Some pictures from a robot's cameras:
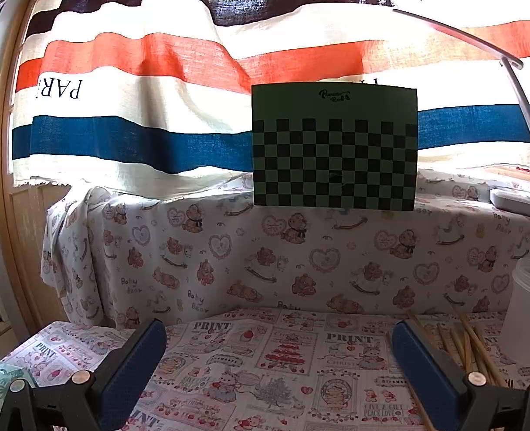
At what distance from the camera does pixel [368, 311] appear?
About 314 mm.
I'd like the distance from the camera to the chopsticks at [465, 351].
About 207 mm.
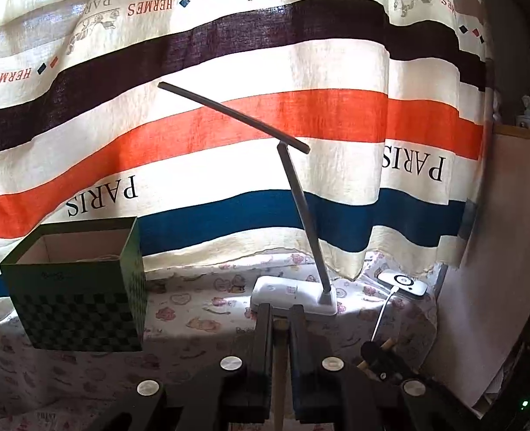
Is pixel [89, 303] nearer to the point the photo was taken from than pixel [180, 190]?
Yes.
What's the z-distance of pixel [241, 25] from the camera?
About 298 mm.
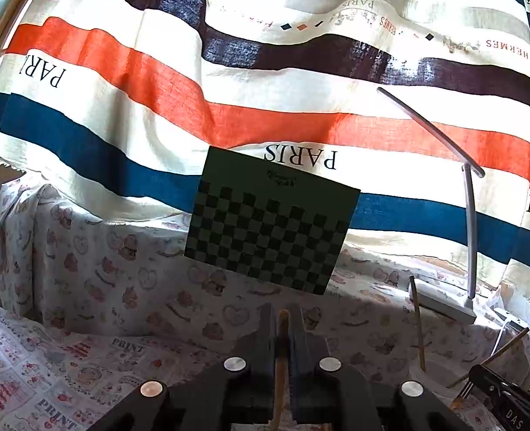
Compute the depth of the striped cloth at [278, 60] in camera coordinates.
About 335 mm.
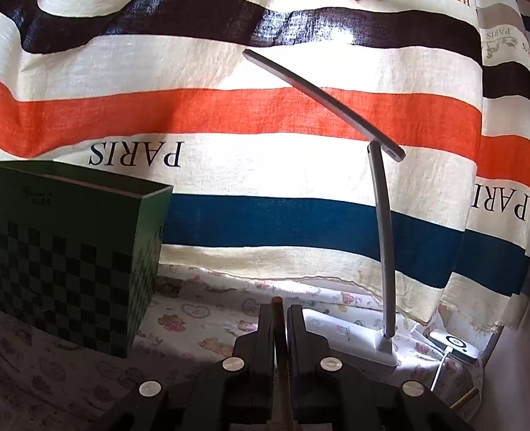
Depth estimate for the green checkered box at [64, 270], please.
About 155 mm.
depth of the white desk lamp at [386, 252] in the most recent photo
About 264 mm.
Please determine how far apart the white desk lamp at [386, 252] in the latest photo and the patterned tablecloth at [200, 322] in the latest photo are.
About 216 mm.
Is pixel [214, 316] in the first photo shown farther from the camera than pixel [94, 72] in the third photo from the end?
Yes.
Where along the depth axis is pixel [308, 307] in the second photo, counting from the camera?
About 366 mm.
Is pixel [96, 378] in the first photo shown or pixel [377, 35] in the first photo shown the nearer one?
Pixel [96, 378] in the first photo shown.
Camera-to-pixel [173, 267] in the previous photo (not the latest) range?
About 329 mm.
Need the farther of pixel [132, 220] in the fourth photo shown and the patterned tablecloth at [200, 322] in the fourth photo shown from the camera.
The patterned tablecloth at [200, 322] in the fourth photo shown.
